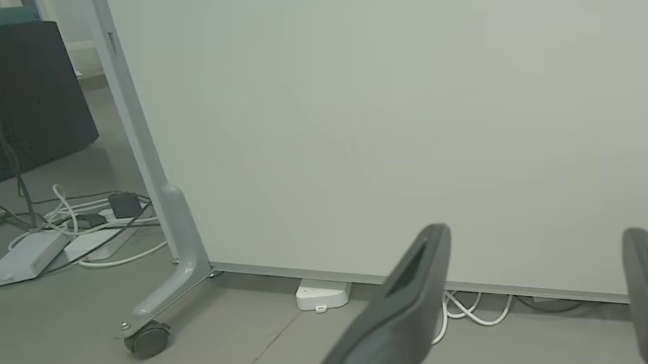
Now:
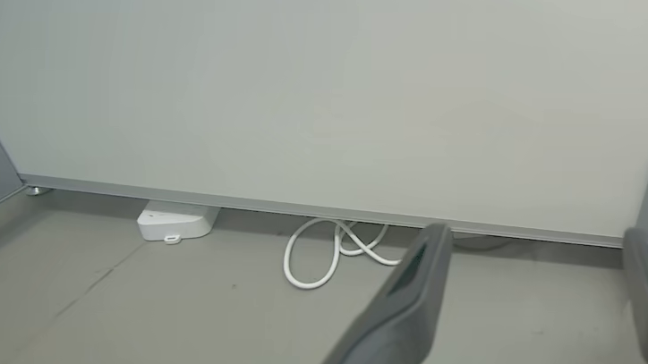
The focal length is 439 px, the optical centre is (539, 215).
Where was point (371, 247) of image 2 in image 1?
[471, 310]
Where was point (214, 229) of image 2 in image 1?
[350, 300]
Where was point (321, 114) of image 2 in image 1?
[441, 212]
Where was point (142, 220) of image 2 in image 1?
[299, 294]
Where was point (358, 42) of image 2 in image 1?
[471, 162]
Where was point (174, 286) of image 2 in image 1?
[328, 345]
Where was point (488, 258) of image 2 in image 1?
[563, 318]
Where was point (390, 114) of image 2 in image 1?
[491, 210]
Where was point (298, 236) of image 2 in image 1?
hidden
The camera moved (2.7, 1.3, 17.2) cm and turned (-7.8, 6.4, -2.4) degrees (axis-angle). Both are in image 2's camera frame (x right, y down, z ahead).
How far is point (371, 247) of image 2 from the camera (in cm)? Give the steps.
In image 1: (471, 310)
Lens distortion: small
Without the rotation = (471, 310) rotated by (7.8, -6.4, 2.4) degrees = (419, 246)
Parallax in x = 419 - 371 = 48 px
Pixels from centre = 419 - 539 = -120 px
Depth = (focal length · move right - pixels from centre · move ahead) / parallax = (439 · 2.7 - (-120) · 17.2) / 48 = (1185.3 - (-2064)) / 48 = 3249.3 / 48 = 67.7 cm
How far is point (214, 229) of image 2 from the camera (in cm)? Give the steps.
In image 1: (350, 300)
Lens distortion: too large to triangulate
Depth ≈ 68.7 cm
